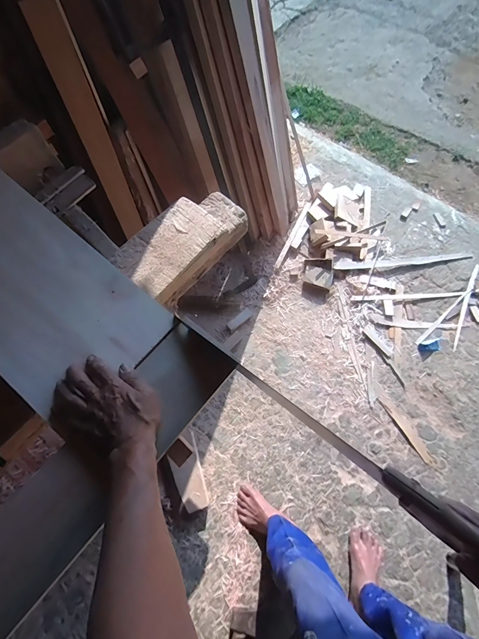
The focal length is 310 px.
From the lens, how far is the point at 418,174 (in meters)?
1.671

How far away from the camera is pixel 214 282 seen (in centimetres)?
136.4

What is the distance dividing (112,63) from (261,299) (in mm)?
885

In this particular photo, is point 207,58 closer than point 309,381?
Yes

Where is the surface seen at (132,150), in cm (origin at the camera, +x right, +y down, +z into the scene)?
(-33.8, -53.7, 99.4)

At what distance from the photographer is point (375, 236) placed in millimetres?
1394

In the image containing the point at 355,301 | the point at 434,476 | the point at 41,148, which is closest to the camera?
the point at 41,148

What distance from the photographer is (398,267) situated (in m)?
1.368

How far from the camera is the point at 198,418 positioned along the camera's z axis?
1.164 meters

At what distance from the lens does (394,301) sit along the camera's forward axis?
1.319 m

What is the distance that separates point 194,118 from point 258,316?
28.63 inches

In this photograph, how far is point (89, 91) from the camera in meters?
0.829

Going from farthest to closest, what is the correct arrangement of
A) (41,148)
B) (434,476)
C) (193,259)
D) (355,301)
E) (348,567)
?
(355,301), (434,476), (348,567), (41,148), (193,259)

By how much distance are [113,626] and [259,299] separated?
1.153m

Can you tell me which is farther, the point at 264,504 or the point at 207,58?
the point at 264,504

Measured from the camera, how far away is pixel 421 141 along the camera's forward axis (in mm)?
1747

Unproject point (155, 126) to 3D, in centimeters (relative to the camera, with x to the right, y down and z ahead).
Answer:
(-26.2, -60.2, 97.5)

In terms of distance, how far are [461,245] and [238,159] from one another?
1073 mm

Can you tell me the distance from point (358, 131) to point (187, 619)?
7.032ft

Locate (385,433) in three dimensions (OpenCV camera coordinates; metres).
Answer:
(0.537, 0.418, 1.149)

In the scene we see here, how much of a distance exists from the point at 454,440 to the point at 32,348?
133.4cm

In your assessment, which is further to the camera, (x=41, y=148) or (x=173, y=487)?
(x=173, y=487)

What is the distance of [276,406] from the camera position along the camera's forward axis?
118.8 centimetres
